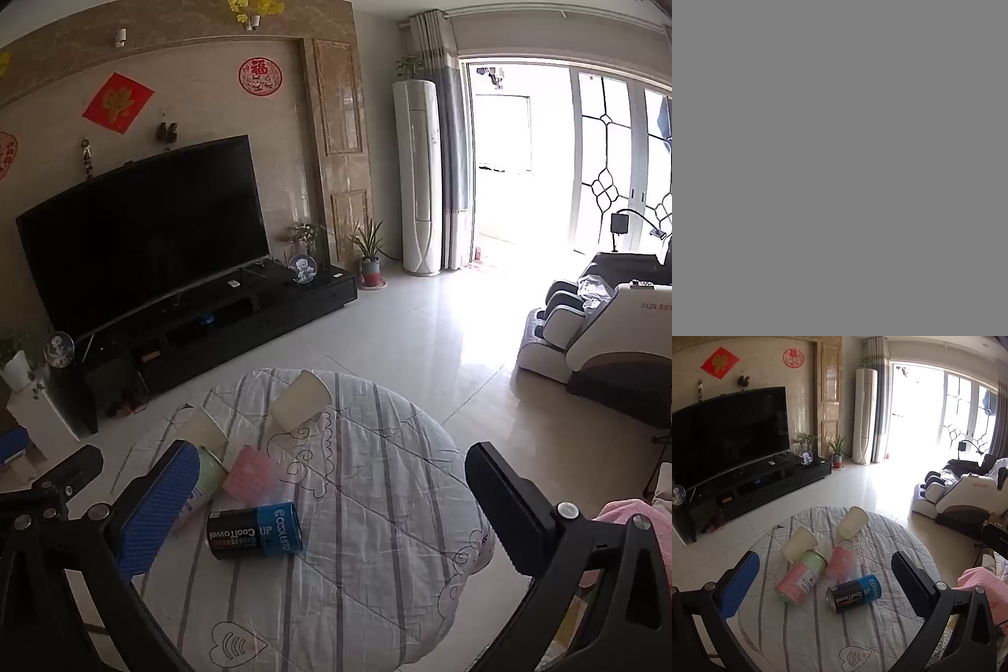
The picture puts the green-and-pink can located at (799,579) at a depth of 0.30 m.
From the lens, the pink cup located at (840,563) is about 0.35 m away.
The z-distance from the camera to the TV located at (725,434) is 1.17 m.
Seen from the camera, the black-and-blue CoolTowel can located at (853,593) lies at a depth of 0.29 m.
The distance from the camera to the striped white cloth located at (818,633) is 0.25 m.
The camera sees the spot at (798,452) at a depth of 2.14 m.
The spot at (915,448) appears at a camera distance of 2.79 m.
